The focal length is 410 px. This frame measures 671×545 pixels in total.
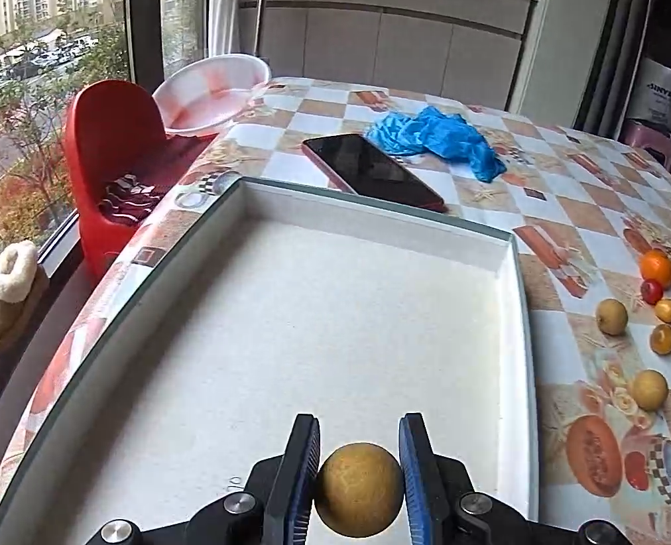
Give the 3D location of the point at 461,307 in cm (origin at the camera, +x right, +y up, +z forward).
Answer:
(8.4, -2.2, 26.2)

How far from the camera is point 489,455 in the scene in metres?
0.18

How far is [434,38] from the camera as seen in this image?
1420 millimetres

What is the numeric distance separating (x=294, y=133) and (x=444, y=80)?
1341 mm

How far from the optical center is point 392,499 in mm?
92

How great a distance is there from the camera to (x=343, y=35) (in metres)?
1.46

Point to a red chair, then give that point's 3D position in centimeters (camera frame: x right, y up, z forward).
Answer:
[111, 146], at (-51.0, 29.8, 80.4)

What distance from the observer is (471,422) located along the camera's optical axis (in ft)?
0.64

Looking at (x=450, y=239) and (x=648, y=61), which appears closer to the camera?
(x=450, y=239)

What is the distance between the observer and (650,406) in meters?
0.19

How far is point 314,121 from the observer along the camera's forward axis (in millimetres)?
503

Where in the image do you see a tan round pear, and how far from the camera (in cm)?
(359,489), 9.1 cm

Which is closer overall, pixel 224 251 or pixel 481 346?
pixel 481 346

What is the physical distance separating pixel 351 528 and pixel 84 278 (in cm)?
104.8

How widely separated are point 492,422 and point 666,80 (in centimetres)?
191.5

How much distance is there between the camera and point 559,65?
4.258 feet

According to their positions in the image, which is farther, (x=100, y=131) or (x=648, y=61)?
(x=648, y=61)

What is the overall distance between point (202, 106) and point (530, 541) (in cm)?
143.8

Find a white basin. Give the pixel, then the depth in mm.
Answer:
(210,93), 1272 mm

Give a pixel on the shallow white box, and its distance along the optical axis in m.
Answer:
(515, 292), 0.244 m

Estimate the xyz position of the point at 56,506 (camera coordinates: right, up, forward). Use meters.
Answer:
(-0.133, -0.103, 0.134)
